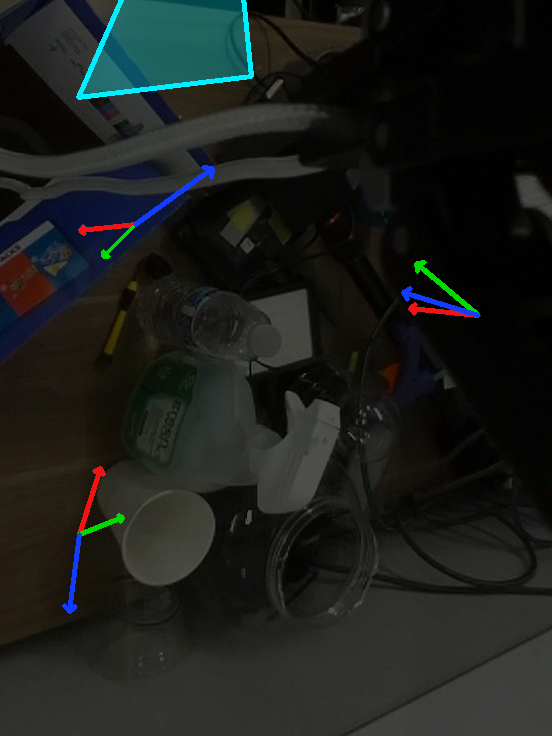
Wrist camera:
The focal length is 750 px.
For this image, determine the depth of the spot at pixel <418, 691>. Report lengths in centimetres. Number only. 73.9
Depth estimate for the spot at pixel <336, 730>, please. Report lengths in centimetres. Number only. 68.9
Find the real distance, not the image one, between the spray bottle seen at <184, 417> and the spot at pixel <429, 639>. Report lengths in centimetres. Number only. 36.3
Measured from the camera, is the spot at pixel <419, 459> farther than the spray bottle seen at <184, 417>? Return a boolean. True
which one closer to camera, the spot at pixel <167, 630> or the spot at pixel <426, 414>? spot at pixel <167, 630>
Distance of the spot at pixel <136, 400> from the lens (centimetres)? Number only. 74.3
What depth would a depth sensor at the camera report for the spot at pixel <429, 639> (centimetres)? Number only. 82.2
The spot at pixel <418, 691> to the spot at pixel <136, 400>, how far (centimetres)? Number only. 37.2
